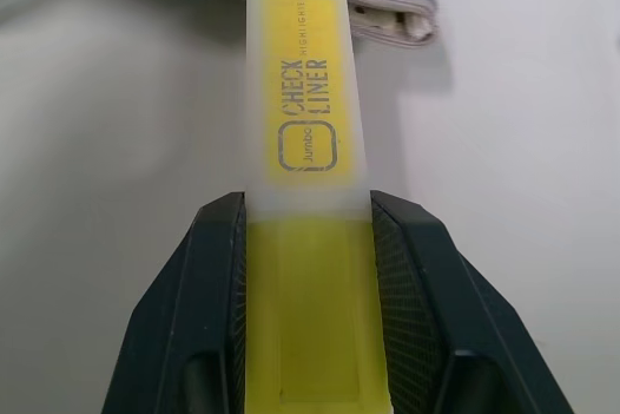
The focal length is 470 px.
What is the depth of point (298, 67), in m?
0.102
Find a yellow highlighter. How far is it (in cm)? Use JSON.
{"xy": [305, 107], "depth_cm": 9.7}
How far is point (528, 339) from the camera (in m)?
0.060
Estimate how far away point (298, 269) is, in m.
0.084
